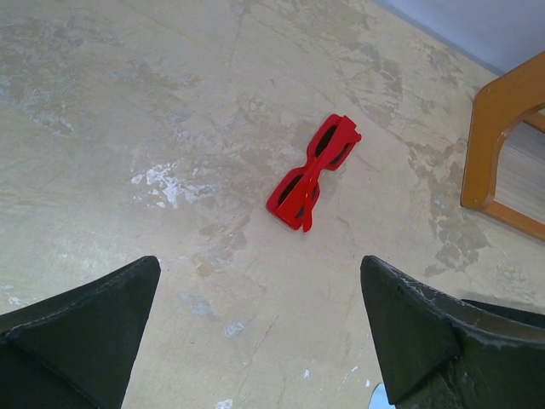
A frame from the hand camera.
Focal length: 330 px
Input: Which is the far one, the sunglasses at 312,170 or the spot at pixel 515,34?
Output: spot at pixel 515,34
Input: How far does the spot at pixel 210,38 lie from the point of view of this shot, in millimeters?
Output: 365
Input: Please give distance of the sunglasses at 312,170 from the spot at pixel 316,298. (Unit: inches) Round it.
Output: 5
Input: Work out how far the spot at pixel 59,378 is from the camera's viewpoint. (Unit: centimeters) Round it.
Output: 8
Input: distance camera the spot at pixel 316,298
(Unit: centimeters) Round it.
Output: 35
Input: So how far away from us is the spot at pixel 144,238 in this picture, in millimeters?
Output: 306
